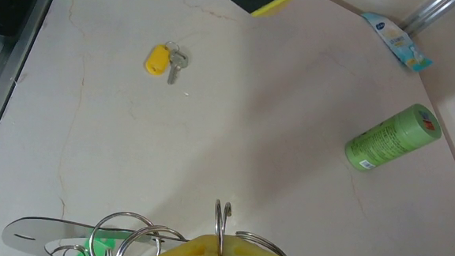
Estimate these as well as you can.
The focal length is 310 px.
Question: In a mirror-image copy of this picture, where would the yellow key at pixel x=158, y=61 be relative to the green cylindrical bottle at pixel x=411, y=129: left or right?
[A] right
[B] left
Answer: A

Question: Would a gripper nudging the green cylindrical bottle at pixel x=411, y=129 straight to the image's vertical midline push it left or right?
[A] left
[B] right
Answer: A

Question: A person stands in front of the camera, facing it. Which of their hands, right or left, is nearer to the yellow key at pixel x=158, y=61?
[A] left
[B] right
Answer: B

